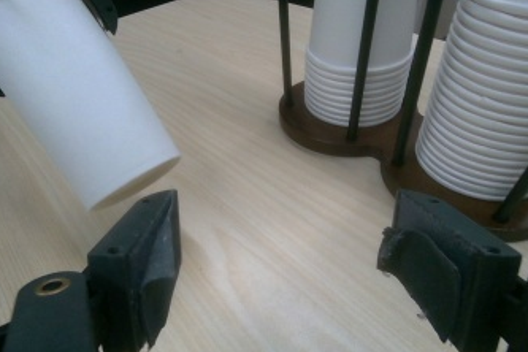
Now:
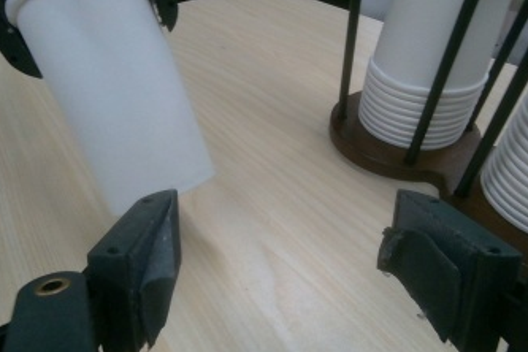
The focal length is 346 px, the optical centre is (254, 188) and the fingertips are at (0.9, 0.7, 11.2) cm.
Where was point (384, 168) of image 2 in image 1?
[329, 148]
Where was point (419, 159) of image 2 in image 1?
[359, 135]
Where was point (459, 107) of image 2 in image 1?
[388, 83]
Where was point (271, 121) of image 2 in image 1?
[225, 114]
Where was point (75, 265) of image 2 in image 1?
[41, 266]
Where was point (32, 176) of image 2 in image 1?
out of view
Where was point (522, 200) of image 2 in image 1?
[446, 161]
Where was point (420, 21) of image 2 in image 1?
[342, 5]
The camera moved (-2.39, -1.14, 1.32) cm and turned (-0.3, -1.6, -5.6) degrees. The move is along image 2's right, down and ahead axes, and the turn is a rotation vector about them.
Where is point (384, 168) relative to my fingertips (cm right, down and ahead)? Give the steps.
In image 1: (329, 148)
Lens distortion: small
Without the rotation = (329, 148) rotated by (0.3, 1.6, 5.6) degrees = (343, 154)
Disparity in x = 343 - 384 = -41 px
Pixels from centre = 343 - 254 = 89 px
Depth = (focal length * move right - pixels from centre * move ahead) / disparity = (346 * (-2.39) - 89 * 1.32) / (-41) = (-826.94 - 117.48) / (-41) = -944.42 / (-41) = 23.0 cm
Right of the camera = (x - centre x) * depth / focal length = (384 - 254) * 23.0 / 346 = 8.6 cm
Down from the camera = (y - centre y) * depth / focal length = (168 - 188) * 23.0 / 346 = -1.3 cm
From the fingertips = (right, down, depth) - fingertips = (8.6, -1.3, 23.0) - (0.9, 0.7, 11.2) = (7.7, -2.0, 11.8) cm
Would the fingertips close on that exact spot? no
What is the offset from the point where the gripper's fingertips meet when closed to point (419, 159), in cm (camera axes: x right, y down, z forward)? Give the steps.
In image 1: (359, 135)
Lens distortion: small
Without the rotation = (359, 135) rotated by (0.3, 1.6, 5.6) degrees = (375, 144)
Disparity in x = 375 - 419 = -44 px
Pixels from centre = 375 - 254 = 121 px
Depth = (focal length * move right - pixels from centre * move ahead) / disparity = (346 * (-2.39) - 121 * 1.32) / (-44) = (-826.94 - 159.72) / (-44) = -986.66 / (-44) = 22.4 cm
Right of the camera = (x - centre x) * depth / focal length = (419 - 254) * 22.4 / 346 = 10.7 cm
Down from the camera = (y - centre y) * depth / focal length = (159 - 188) * 22.4 / 346 = -1.9 cm
From the fingertips = (right, down, depth) - fingertips = (10.7, -1.9, 22.4) - (0.9, 0.7, 11.2) = (9.8, -2.6, 11.2) cm
Would the fingertips close on that exact spot? no
